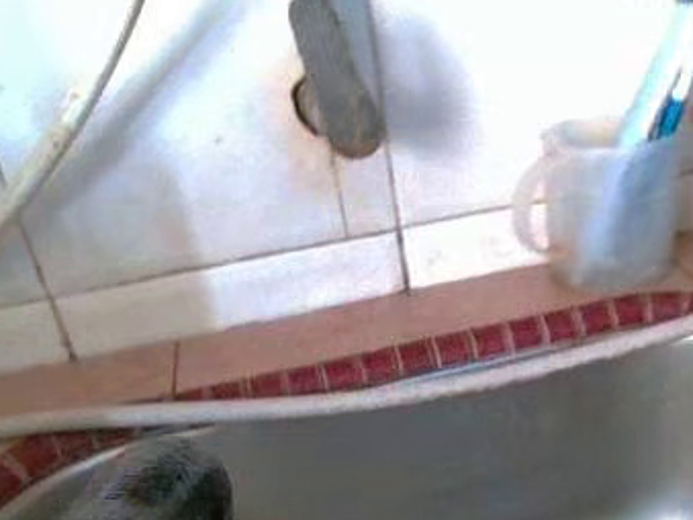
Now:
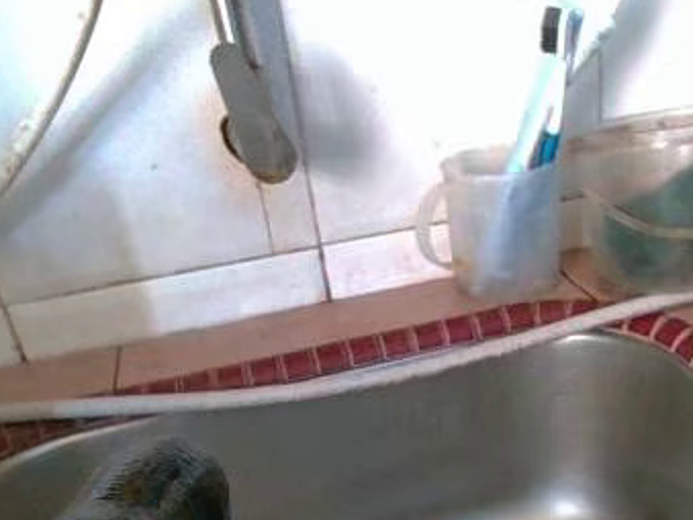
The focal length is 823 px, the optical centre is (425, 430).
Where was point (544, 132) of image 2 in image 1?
[669, 97]
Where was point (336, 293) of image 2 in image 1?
[415, 282]
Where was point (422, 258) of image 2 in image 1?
[516, 243]
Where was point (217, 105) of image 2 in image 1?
[291, 69]
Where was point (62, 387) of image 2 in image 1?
[115, 390]
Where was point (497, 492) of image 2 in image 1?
[595, 507]
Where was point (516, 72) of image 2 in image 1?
[635, 29]
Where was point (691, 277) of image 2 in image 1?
out of view
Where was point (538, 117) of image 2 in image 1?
[663, 81]
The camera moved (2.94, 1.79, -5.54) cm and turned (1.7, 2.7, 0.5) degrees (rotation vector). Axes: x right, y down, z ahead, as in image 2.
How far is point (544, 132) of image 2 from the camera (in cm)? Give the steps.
Match in image 1: (669, 97)
Lens distortion: small
Without the rotation = (669, 97) rotated by (-1.7, -2.7, -0.5) degrees = (622, 127)
Shift in x = 622 − 544 = 78 px
Pixels from centre = 622 − 425 = 197 px
Depth = (focal length × move right − pixels from centre × move ahead) / shift = (823 × 2.94 − 197 × (-5.54)) / 78 = (2419.62 − (-1091.38)) / 78 = 3511 / 78 = 45.0 cm
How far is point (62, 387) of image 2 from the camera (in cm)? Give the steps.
Match in image 1: (115, 390)
Lens distortion: small
Without the rotation = (115, 390) rotated by (-1.7, -2.7, -0.5) degrees = (70, 417)
Shift in y = 417 − 387 = 30 px
Pixels from centre = 417 − 430 = -13 px
Depth = (focal length × move down − pixels from centre × move ahead) / shift = (823 × 1.79 − (-13) × (-5.54)) / 30 = (1473.17 − 72.02) / 30 = 1401.15 / 30 = 46.7 cm
